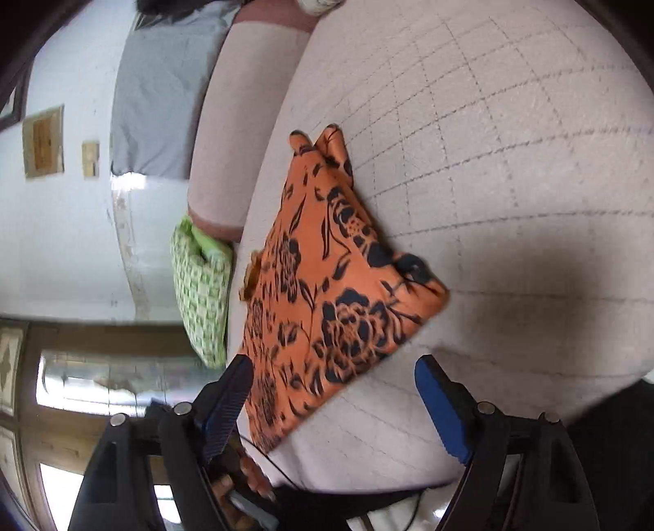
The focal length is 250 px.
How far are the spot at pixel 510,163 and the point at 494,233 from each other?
3.7 centimeters
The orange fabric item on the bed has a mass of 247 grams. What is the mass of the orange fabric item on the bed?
The orange fabric item has a mass of 247 grams.
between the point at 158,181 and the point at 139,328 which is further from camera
The point at 139,328
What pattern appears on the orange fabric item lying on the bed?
The orange fabric item bears a dark floral pattern with flowers and leaves.
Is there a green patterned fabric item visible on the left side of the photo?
Yes, a green patterned fabric item is visible on the left side.
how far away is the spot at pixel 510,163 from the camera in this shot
8.6 centimeters
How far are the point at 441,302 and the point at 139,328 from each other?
176.0 centimeters
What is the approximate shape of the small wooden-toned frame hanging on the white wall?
Roughly rectangular
